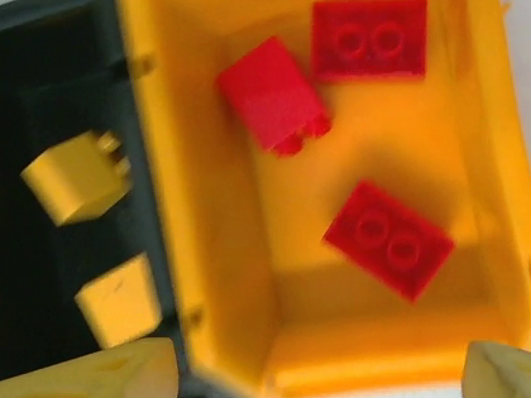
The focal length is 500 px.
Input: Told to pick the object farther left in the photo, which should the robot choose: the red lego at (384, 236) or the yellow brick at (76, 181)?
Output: The yellow brick.
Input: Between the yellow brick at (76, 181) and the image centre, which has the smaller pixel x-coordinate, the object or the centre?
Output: The object.
